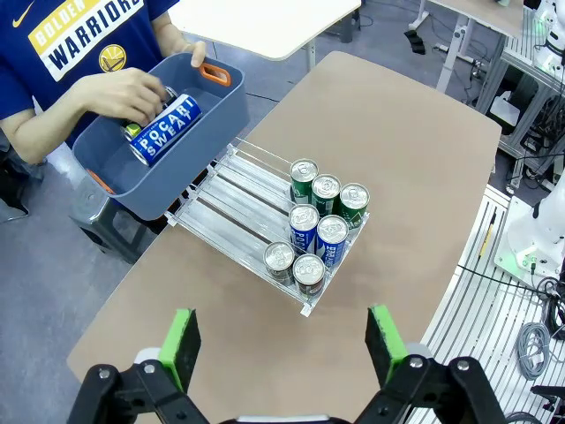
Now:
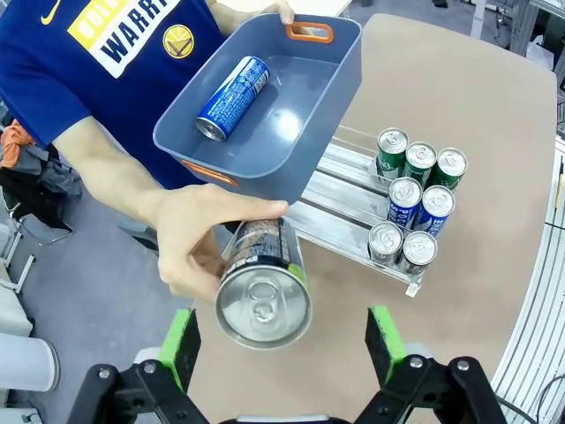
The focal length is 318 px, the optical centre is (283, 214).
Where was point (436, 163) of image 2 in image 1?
[338, 195]
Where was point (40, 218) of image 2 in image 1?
[1, 195]
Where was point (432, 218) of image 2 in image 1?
[324, 244]
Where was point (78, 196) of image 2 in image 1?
[39, 180]
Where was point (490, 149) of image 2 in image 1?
[411, 191]
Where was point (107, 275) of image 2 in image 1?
[53, 262]
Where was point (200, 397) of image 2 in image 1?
hidden
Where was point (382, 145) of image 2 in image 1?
[294, 173]
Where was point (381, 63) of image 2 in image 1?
[325, 98]
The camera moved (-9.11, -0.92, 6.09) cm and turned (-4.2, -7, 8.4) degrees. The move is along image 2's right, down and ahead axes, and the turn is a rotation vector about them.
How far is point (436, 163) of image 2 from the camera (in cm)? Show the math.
In image 1: (338, 195)
Lens distortion: too large to triangulate
Estimated depth: about 47.0 cm
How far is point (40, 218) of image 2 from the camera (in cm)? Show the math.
In image 1: (1, 195)
Lens distortion: too large to triangulate
Estimated depth: about 170.3 cm
